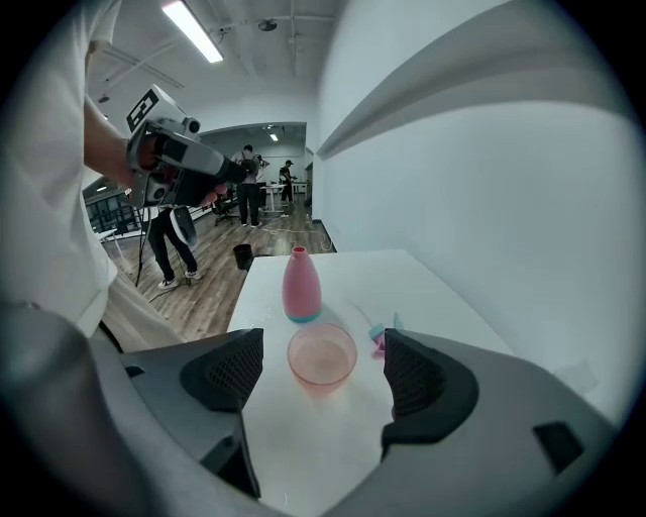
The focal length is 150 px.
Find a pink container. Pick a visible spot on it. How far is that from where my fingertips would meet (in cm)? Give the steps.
Where the fingertips would meet: pixel (310, 327), depth ≈ 10.7 cm
Pink container: pixel (300, 286), depth ≈ 27.1 cm
Forward = object depth - fingertip depth = 27.1 - 10.7 = 16.4 cm
Right of the fingertips ≈ -2.8 cm
Down from the fingertips ≈ 0.3 cm
Distance = sqrt(forward^2 + right^2 + down^2) = sqrt(16.4^2 + (-2.8)^2 + 0.3^2) = 16.6 cm
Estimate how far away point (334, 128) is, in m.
1.252
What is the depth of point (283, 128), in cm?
423.3
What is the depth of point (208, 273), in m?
1.724
